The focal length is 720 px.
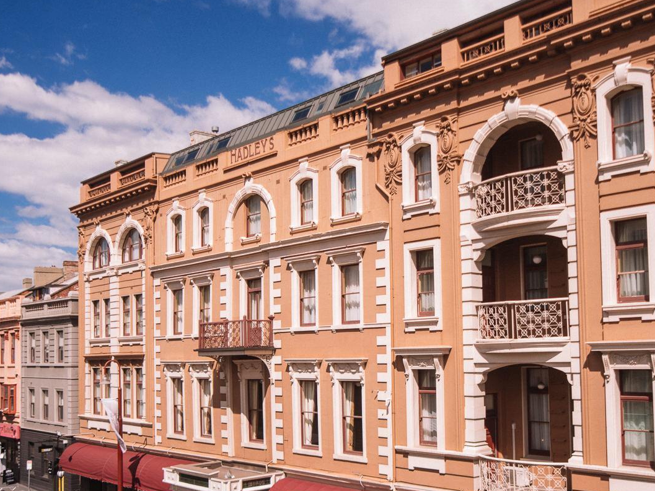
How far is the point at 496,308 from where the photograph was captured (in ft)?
65.4

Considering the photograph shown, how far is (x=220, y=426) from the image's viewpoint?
2862 cm

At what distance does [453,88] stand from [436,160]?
6.75 feet

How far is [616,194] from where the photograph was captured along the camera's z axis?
57.5 ft

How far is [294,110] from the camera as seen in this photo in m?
29.2

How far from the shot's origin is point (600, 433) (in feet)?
55.6

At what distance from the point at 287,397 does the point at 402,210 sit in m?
8.33

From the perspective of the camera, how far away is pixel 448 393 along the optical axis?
66.7 feet

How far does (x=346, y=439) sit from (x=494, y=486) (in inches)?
251

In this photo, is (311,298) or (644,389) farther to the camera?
(311,298)

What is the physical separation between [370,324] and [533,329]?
572 cm

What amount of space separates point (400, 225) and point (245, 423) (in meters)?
10.9

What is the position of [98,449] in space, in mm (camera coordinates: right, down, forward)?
(-11407, 10151, 34532)

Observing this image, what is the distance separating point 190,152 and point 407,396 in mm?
18477

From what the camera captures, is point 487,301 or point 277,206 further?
point 277,206

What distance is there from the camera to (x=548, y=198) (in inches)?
743

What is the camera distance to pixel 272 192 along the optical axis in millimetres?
27496

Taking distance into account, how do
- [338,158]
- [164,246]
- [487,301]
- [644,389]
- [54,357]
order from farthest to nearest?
[54,357] → [164,246] → [338,158] → [487,301] → [644,389]

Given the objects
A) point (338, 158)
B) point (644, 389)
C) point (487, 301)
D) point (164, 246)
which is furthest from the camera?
point (164, 246)

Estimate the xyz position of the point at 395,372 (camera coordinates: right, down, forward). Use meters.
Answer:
(2.11, 3.94, 22.07)

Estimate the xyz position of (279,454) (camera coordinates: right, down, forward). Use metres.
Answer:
(-1.75, 7.67, 25.77)

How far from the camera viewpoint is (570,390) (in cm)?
1927

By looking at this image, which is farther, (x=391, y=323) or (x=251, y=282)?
(x=251, y=282)
